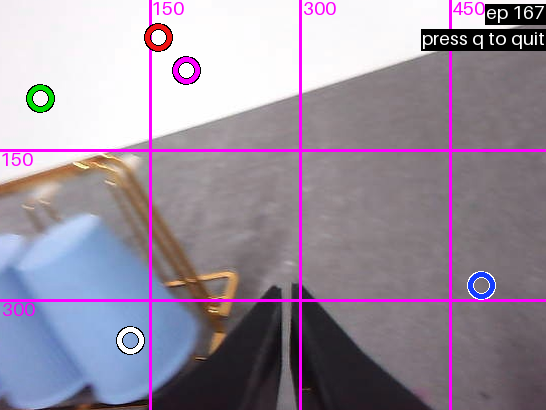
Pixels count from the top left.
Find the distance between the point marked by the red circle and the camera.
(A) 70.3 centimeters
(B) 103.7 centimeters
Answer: A
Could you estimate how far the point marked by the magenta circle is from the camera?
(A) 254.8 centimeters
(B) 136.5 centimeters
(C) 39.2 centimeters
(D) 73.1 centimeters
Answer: D
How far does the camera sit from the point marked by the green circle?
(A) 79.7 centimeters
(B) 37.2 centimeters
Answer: A
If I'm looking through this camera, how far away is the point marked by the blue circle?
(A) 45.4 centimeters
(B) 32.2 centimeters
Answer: B
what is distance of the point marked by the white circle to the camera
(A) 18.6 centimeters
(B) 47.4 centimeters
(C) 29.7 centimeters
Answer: C
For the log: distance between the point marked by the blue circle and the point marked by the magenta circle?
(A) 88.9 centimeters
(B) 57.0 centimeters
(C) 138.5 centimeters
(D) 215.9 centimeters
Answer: B
